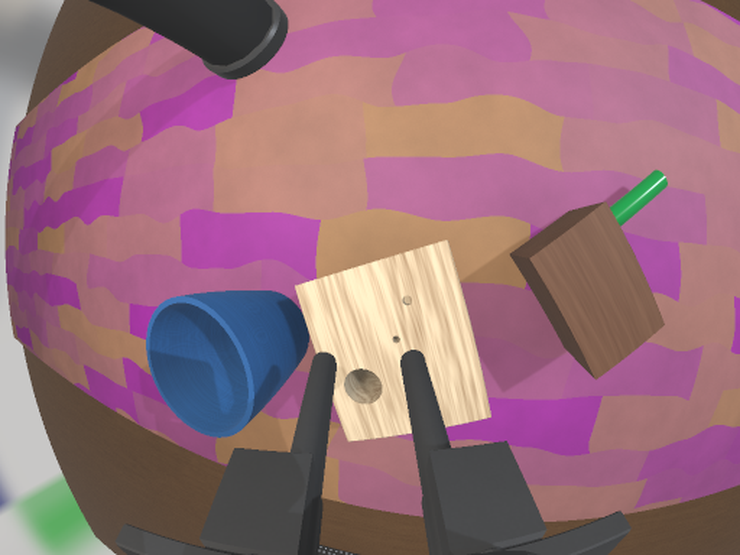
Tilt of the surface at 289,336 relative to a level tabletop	83 degrees
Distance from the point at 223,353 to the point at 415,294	17.3 cm
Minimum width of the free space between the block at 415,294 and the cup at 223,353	2.4 cm
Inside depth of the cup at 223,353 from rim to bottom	9.4 cm
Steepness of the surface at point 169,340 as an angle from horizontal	86 degrees
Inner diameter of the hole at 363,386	2.3 cm
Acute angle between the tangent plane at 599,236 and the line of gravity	90 degrees
